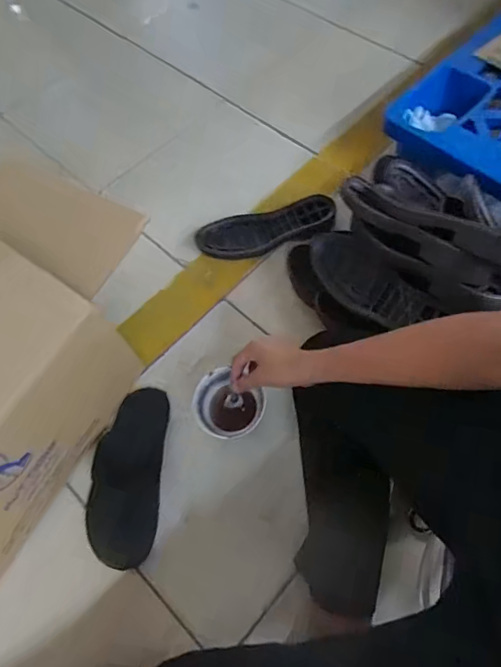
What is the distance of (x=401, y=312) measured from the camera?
0.65 meters

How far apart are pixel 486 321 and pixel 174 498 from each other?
527 mm

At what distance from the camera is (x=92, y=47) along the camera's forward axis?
1.21 meters

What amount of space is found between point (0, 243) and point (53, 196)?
0.621 ft

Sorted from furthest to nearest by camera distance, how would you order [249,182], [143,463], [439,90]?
[249,182]
[439,90]
[143,463]

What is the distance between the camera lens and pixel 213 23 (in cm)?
136.2

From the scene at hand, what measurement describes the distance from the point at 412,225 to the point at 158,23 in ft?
4.08

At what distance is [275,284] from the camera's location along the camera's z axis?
866mm

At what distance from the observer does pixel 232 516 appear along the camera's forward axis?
712mm

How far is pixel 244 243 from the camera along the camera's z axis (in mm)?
902

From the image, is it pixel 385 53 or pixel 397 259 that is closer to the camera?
pixel 397 259

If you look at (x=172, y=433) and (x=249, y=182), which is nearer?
(x=172, y=433)

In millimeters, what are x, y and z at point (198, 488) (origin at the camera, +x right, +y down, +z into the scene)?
(-80, 241, 725)

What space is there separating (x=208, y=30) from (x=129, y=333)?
112.1 centimetres

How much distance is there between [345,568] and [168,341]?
473 mm

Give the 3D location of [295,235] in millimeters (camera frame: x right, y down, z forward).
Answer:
(90, -194, 884)

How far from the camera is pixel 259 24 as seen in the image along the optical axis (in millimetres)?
1329

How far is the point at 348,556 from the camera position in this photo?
0.56 meters

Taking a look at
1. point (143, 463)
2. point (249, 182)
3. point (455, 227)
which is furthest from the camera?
point (249, 182)

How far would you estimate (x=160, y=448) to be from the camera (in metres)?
0.75

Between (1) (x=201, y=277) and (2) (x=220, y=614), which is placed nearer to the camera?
(2) (x=220, y=614)

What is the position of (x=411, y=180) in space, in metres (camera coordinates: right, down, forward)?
(0.289, -0.276, 0.784)

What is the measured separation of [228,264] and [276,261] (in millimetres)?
95
